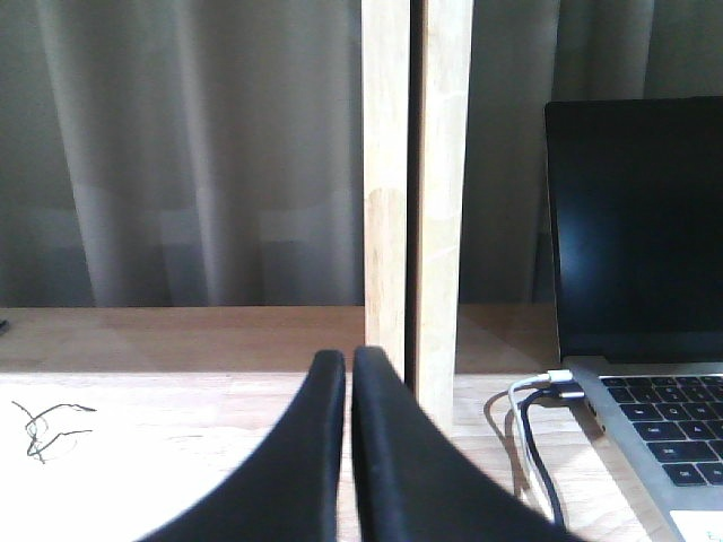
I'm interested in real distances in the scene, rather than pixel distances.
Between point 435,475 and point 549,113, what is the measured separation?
18.06 inches

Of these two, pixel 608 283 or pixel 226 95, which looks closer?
pixel 608 283

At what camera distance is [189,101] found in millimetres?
581

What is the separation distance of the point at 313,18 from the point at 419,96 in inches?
14.60

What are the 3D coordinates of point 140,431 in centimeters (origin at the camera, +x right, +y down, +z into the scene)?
(-14.6, 13.0, 39.9)

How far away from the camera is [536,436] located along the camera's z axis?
0.384 metres

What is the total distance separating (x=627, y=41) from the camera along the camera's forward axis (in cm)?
55.6

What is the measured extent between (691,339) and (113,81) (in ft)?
1.909

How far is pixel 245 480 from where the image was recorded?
0.072 meters

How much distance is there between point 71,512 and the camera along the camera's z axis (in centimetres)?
33.1

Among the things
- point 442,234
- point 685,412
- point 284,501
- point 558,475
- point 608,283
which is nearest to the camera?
point 284,501

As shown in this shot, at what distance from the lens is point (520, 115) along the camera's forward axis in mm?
577

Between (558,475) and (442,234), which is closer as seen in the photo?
(442,234)

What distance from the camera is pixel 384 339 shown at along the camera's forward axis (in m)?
0.257

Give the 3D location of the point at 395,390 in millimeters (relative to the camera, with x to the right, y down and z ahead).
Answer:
(8, 24, 96)

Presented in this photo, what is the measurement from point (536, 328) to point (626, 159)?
169 mm

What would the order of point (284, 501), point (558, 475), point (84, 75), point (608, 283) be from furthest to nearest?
point (84, 75)
point (608, 283)
point (558, 475)
point (284, 501)

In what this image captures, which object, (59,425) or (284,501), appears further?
(59,425)

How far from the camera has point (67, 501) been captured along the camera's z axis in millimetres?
339

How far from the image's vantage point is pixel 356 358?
11.2 cm

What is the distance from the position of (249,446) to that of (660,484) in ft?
0.828

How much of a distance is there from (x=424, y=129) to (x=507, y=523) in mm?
189

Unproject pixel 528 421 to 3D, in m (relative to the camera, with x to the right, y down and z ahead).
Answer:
(0.120, 0.116, 0.376)
